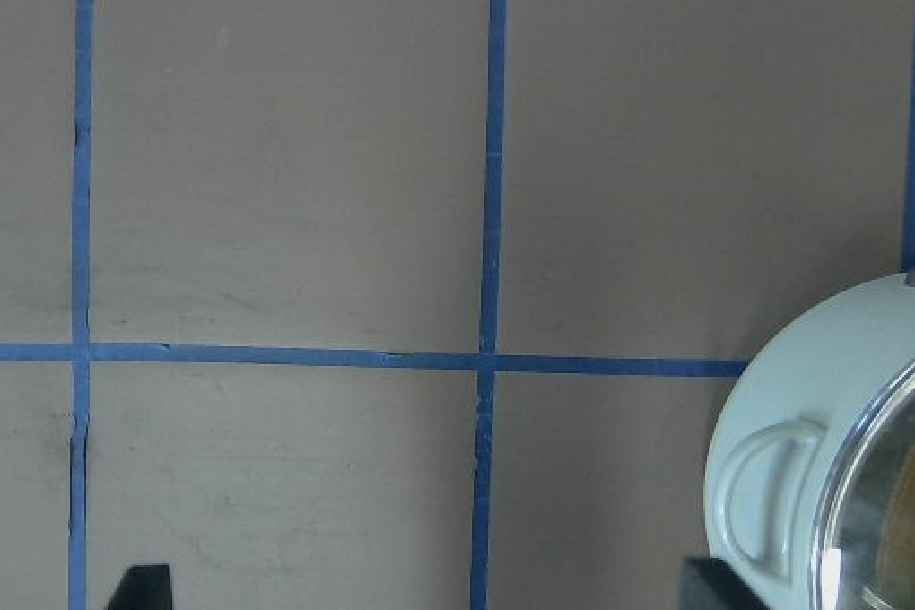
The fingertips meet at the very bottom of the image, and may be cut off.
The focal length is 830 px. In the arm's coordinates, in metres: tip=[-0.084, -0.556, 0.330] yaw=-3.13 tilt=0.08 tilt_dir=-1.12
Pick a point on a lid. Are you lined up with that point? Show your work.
Lid: at (871, 530)
Where the gripper would land: (396, 364)
Gap right in the picture: about 0.209 m
Gap up in the picture: about -0.061 m
Picture right, in the arm's axes = (cos(yaw), sin(yaw)) = (cos(-3.13), sin(-3.13)) = (-1.000, -0.012)
Picture up, in the arm's axes = (-sin(yaw), cos(yaw)) = (0.012, -1.000)
Move = gap right * picture right + gap up * picture up = 0.209 * (-1.000, -0.012) + (-0.061) * (0.012, -1.000) = (-0.210, 0.058) m
Target = tip + move = (-0.084, -0.556) + (-0.210, 0.058) = (-0.294, -0.498) m
Distance to move = sqrt((-0.210)^2 + 0.058^2) = 0.218 m
Lined up (within 0.02 m)? 0.218 >= 0.02, so no
